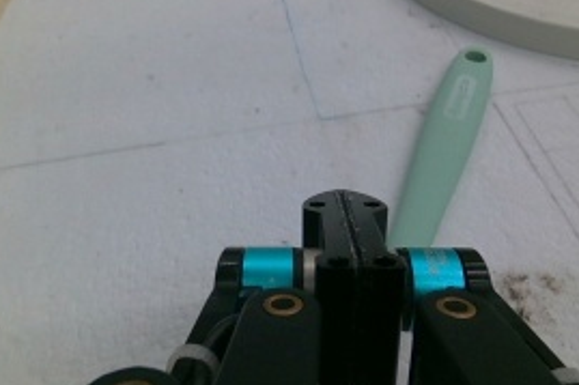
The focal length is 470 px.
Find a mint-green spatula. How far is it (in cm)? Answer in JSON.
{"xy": [446, 132], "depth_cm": 15.5}
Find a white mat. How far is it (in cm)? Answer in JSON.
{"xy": [106, 91], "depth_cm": 18.3}
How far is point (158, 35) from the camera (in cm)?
20.5
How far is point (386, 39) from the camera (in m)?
0.20
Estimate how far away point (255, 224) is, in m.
0.14
